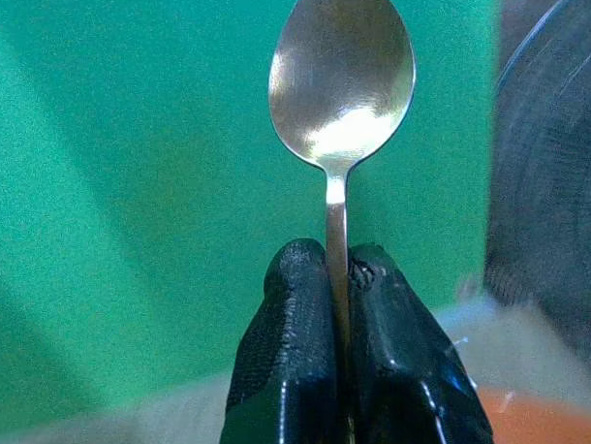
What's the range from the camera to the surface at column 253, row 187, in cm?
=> 23.1 centimeters.
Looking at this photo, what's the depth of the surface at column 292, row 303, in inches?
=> 2.7 inches.
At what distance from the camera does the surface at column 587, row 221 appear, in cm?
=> 37.4 centimeters.
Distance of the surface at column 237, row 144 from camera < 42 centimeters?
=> Yes.
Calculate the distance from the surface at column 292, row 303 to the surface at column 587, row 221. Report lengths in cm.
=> 41.5 centimeters.
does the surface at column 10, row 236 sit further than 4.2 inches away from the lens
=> Yes.
